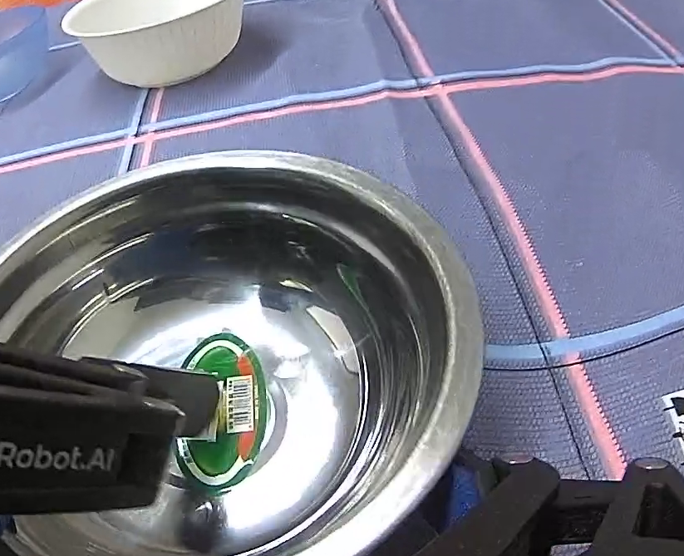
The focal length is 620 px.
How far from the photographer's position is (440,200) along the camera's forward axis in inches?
9.08

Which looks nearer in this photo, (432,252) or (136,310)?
(432,252)

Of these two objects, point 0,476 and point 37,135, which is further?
point 37,135

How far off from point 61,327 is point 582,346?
0.501 ft

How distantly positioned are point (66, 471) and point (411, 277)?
8.6cm

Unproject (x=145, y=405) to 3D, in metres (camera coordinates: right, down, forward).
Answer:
(-0.032, 0.021, 0.098)

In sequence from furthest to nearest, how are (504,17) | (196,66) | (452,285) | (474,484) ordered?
(504,17)
(196,66)
(452,285)
(474,484)

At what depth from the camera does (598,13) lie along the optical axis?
0.348m

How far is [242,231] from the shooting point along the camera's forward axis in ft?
0.555

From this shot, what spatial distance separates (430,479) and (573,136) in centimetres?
19.9

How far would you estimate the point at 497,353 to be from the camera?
17.8 centimetres

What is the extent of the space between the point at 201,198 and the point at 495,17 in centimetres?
26.6

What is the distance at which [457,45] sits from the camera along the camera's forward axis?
32.4 centimetres

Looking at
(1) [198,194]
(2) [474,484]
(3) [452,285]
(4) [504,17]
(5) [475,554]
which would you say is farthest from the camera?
(4) [504,17]

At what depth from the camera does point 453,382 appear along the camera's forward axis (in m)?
0.113

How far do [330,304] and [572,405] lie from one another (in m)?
0.074

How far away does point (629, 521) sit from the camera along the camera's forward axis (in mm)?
76

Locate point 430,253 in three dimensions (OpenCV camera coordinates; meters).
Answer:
(0.019, -0.005, 0.135)

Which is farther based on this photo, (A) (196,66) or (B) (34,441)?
(A) (196,66)

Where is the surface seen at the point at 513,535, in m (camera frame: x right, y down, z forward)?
(0.023, 0.033, 0.074)

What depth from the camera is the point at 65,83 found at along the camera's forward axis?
0.354 m

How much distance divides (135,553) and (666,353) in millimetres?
157

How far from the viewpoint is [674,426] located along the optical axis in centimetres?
15.2
